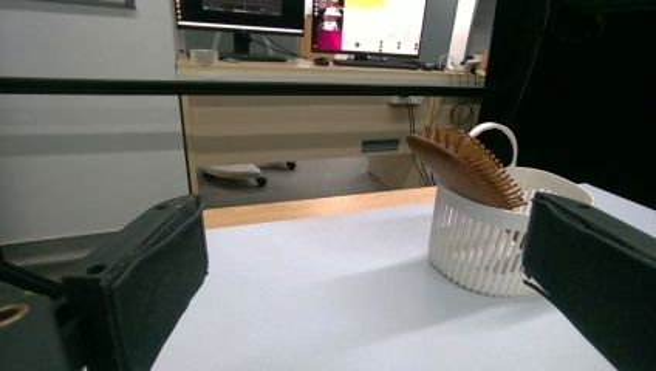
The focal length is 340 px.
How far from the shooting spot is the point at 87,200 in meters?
1.299

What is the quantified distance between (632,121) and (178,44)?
1.752 m

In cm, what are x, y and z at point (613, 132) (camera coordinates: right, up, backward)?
(109.8, 20.6, -128.3)

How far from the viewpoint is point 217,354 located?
0.260m

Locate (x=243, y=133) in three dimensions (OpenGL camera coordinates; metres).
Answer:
(-0.361, 0.221, -1.427)

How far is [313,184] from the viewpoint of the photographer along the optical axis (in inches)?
81.20

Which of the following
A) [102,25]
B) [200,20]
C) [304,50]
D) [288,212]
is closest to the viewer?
[288,212]

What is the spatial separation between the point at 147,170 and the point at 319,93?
757mm

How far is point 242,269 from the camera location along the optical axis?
357 millimetres

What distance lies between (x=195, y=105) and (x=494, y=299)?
1.264 metres

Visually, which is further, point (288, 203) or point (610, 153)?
point (610, 153)

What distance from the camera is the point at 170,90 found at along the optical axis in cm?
98.9

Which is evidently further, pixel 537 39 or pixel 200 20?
pixel 200 20

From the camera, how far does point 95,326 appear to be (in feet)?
0.181

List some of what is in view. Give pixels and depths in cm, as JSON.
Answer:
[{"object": "small white slatted basket", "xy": [478, 238], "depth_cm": 32.2}, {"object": "brown wooden hairbrush", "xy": [464, 166], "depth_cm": 27.2}]

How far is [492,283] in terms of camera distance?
1.095 feet

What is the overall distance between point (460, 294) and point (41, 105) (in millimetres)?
1412

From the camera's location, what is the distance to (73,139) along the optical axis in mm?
1198
